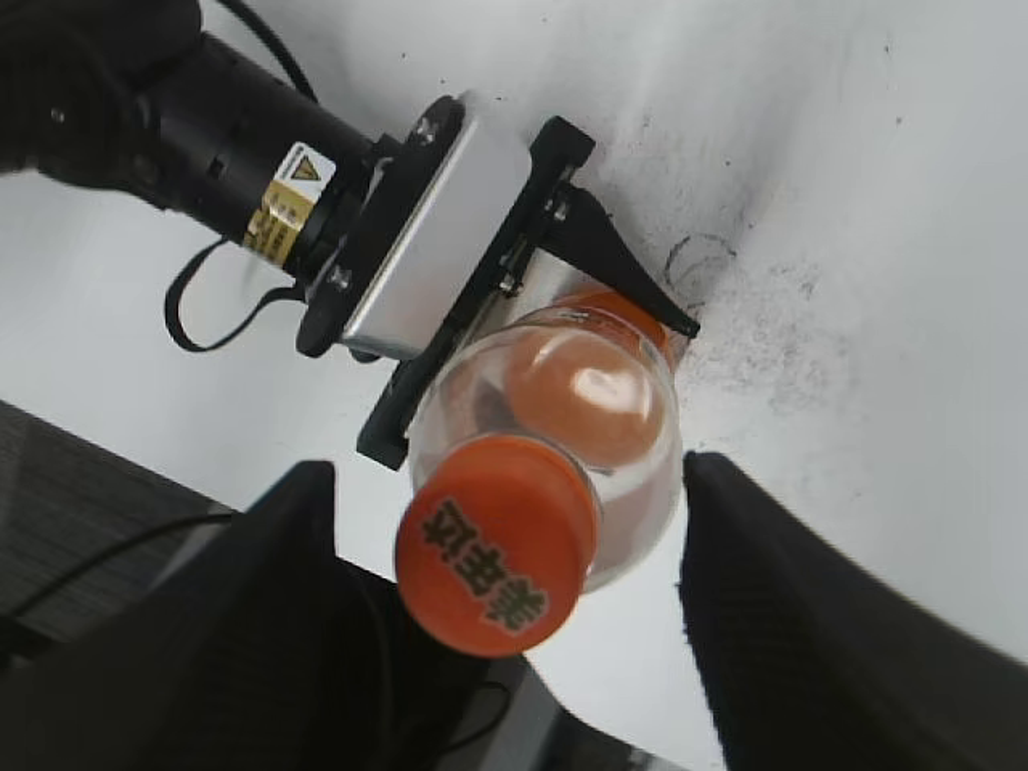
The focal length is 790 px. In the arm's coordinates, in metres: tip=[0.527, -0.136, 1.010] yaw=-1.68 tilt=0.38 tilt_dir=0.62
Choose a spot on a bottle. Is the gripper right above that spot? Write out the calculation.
Bottle: at (548, 442)
Spot straight below the gripper: (509, 520)
Error right in the picture ≈ 0.006 m
Error up in the picture ≈ 0.013 m
Picture right, in the arm's axes = (cos(yaw), sin(yaw)) = (cos(-1.68), sin(-1.68)) = (-0.109, -0.994)
Picture up, in the arm's axes = (-sin(yaw), cos(yaw)) = (0.994, -0.109)
Move = error right × picture right + error up × picture up = 0.006 × (-0.109, -0.994) + 0.013 × (0.994, -0.109) = (0.012, -0.007) m
Goal = tip + move = (0.527, -0.136) + (0.012, -0.007) = (0.539, -0.143) m
Distance to move = √(0.012² + (-0.007)²) = 0.014 m
Lined up (within 0.02 m)? 0.014 < 0.02, so yes
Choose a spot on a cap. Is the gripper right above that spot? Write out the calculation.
Cap: at (498, 534)
Spot straight below the gripper: (509, 520)
Error right in the picture ≈ 0.002 m
Error up in the picture ≈ 0.003 m
Picture right, in the arm's axes = (cos(yaw), sin(yaw)) = (cos(-1.68), sin(-1.68)) = (-0.109, -0.994)
Picture up, in the arm's axes = (-sin(yaw), cos(yaw)) = (0.994, -0.109)
Move = error right × picture right + error up × picture up = 0.002 × (-0.109, -0.994) + 0.003 × (0.994, -0.109) = (0.003, -0.002) m
Goal = tip + move = (0.527, -0.136) + (0.003, -0.002) = (0.530, -0.138) m
Distance to move = √(0.003² + (-0.002)²) = 0.004 m
Lined up (within 0.02 m)? 0.004 < 0.02, so yes
